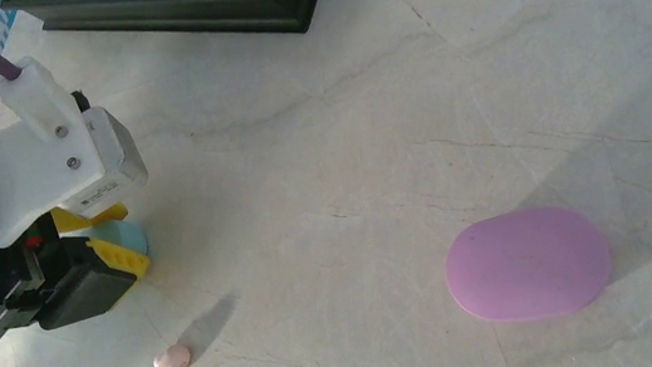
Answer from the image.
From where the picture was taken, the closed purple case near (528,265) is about 7.2 in away.
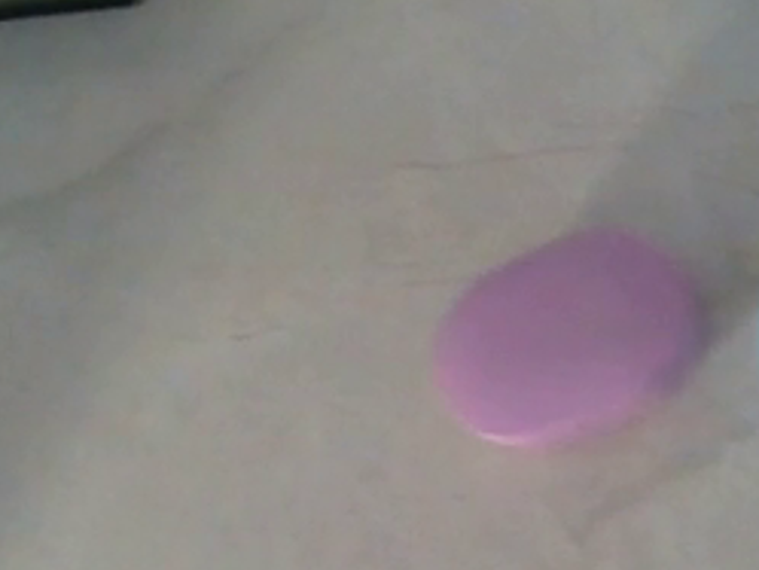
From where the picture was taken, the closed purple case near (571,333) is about 10.3 in away.
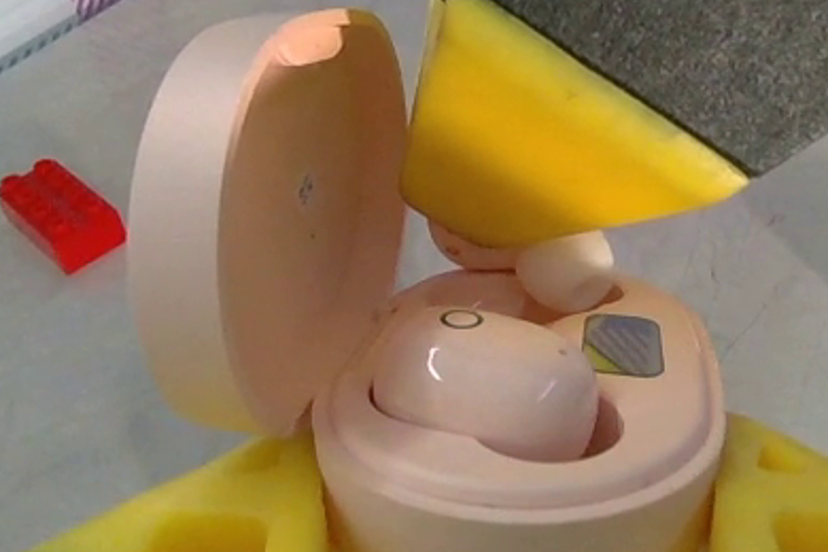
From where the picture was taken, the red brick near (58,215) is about 15.2 in away.
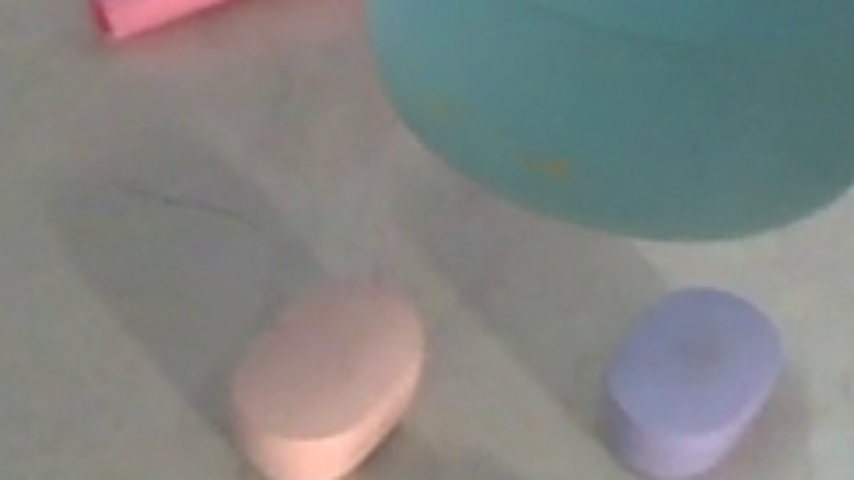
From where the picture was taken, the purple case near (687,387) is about 14.8 in away.
